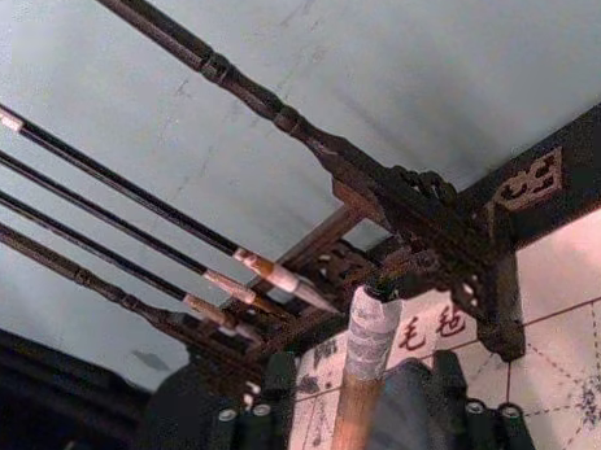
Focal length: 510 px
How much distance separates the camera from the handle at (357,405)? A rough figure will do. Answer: About 168 millimeters.
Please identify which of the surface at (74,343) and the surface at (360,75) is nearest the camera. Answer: The surface at (360,75).
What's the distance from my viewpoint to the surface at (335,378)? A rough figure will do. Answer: About 410 millimeters.
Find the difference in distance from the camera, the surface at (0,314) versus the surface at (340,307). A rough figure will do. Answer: About 559 millimeters.
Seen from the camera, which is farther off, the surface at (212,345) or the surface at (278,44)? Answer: The surface at (212,345).
